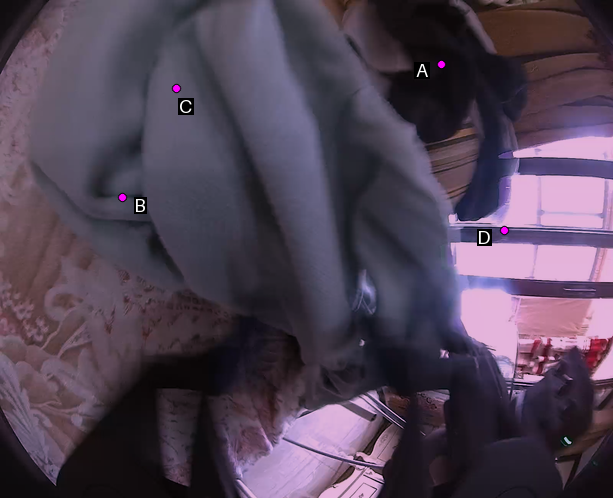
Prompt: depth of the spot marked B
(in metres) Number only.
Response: 0.095

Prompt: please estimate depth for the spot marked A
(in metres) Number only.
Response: 0.218

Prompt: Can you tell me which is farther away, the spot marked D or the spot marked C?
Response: spot marked D

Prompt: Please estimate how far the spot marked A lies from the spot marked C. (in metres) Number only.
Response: 0.329

